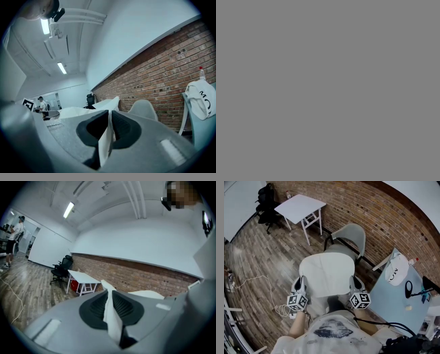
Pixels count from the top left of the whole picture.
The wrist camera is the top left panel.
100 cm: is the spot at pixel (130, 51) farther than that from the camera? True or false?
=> False
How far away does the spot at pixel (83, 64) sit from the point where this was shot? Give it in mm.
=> Approximately 3157 mm
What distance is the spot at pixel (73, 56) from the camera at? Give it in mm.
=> Approximately 2195 mm
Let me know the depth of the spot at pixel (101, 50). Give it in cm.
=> Approximately 126.1 cm
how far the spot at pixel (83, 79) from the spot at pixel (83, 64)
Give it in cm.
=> Approximately 130.3 cm
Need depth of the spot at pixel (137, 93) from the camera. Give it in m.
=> Approximately 0.846 m
